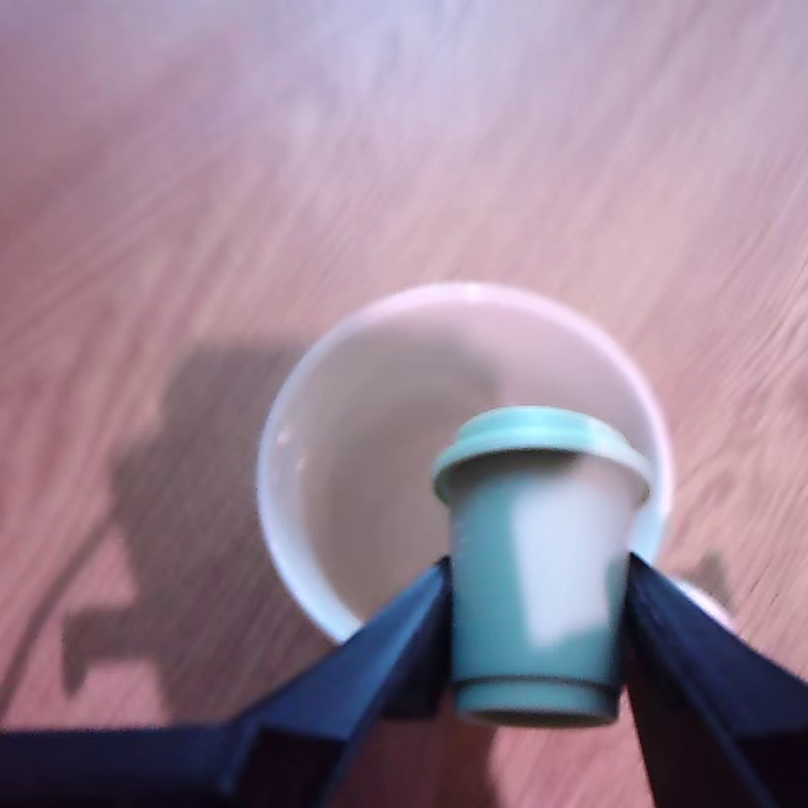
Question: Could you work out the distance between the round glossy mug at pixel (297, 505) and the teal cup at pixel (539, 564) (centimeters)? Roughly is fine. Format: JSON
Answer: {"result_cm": 7}

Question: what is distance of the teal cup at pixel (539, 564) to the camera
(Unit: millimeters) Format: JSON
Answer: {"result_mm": 104}

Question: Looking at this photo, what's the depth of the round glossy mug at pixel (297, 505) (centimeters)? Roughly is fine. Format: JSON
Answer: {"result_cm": 15}

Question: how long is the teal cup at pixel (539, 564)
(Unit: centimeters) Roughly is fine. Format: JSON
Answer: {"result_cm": 4}

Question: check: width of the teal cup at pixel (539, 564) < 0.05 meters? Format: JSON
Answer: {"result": true}

